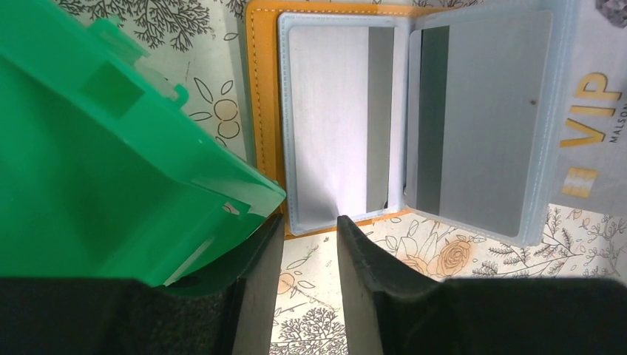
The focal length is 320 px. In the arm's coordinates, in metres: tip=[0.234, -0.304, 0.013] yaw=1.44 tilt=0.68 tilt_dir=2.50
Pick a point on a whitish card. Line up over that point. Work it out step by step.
Whitish card: pixel (329, 119)
Spot straight below the gripper: (308, 218)
Gap right in the picture ≈ 0.009 m
Gap up in the picture ≈ 0.046 m
Picture right, in the arm's axes = (cos(yaw), sin(yaw)) = (cos(1.44), sin(1.44)) = (0.130, 0.991)
Picture up, in the arm's axes = (-sin(yaw), cos(yaw)) = (-0.991, 0.130)
Move = gap right · picture right + gap up · picture up = 0.009 · (0.130, 0.991) + 0.046 · (-0.991, 0.130) = (-0.044, 0.015) m
New position = tip + move = (0.234, -0.304) + (-0.044, 0.015) = (0.190, -0.289) m
Length of the move = √((-0.044)² + 0.015²) = 0.046 m
Lined up to begin with (within 0.02 m)? 0.046 ≥ 0.02, so no
